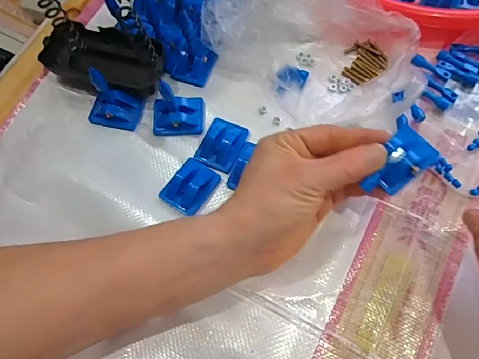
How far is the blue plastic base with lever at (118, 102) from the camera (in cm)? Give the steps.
Edges: (94, 68), (94, 125)
Physical span ≈ 4.8 cm
Apparent span = 125 − 68 = 57 px
Focal length ≈ 400 px
Distance = focal length × physical span ÷ apparent span = 400 × 4.8 ÷ 57 = 33.7 cm
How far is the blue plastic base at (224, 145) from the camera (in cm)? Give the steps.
Edges: (232, 123), (209, 167)
Physical span ≈ 4.3 cm
Apparent span = √((232 − 209)² + (167 − 123)²) = 50 px
Distance = focal length × physical span ÷ apparent span = 400 × 4.3 ÷ 50 = 34.4 cm
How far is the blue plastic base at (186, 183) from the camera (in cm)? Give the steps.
Edges: (208, 166), (173, 209)
Physical span ≈ 4.6 cm
Apparent span = √((208 − 173)² + (209 − 166)²) = 55 px
Distance = focal length × physical span ÷ apparent span = 400 × 4.6 ÷ 55 = 33.5 cm
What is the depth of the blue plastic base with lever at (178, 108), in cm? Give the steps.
Edges: (163, 81), (163, 137)
Physical span ≈ 4.7 cm
Apparent span = 137 − 81 = 56 px
Distance = focal length × physical span ÷ apparent span = 400 × 4.7 ÷ 56 = 33.6 cm
